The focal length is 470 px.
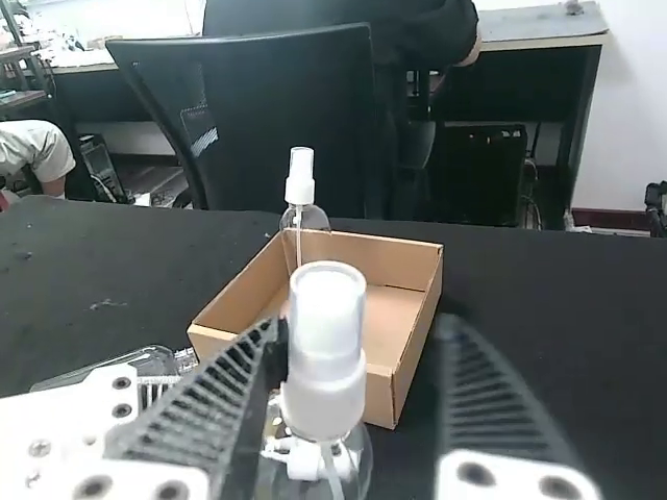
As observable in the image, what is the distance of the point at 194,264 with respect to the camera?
468mm

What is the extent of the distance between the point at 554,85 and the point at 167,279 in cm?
130.0

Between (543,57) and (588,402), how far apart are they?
1.27 meters

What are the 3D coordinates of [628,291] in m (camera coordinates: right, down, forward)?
(0.236, 0.035, 0.370)

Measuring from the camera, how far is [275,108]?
71.0 centimetres

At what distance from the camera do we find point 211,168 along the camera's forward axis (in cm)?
80.3

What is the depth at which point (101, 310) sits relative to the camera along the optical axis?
42.8 cm

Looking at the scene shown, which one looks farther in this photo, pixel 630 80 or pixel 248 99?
pixel 630 80

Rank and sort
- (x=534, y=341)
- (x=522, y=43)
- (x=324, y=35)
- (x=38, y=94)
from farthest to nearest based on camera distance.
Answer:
(x=38, y=94) > (x=522, y=43) > (x=324, y=35) > (x=534, y=341)

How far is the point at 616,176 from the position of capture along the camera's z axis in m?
1.44

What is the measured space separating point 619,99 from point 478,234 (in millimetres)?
1183

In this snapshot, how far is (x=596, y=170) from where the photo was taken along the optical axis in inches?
57.16

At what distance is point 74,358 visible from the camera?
382 millimetres

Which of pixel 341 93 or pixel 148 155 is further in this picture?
pixel 148 155

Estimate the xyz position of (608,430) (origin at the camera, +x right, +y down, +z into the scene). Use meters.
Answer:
(0.168, 0.111, 0.282)

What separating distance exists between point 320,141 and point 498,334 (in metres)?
0.46

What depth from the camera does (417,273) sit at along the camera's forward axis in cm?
40.4

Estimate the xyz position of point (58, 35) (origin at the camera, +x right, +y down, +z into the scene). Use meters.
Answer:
(-1.092, -0.855, 1.923)

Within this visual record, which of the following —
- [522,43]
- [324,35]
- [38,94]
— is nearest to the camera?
[324,35]

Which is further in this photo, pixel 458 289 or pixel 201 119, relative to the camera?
pixel 201 119

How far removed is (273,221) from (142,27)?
1.65 m

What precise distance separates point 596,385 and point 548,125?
4.395 feet

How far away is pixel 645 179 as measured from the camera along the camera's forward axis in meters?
1.41
